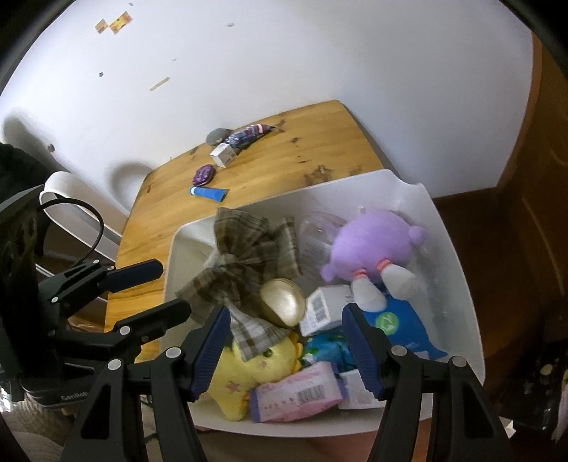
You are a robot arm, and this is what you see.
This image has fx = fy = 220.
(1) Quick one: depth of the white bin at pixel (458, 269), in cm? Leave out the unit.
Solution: 15.0
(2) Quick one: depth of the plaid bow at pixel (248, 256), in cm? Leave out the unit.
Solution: 24.1
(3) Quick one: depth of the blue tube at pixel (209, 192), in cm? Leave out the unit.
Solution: 43.3
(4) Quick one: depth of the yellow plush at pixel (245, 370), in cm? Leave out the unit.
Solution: 18.9
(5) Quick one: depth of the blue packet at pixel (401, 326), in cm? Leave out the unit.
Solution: 17.8
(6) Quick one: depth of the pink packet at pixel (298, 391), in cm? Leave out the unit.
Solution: 16.5
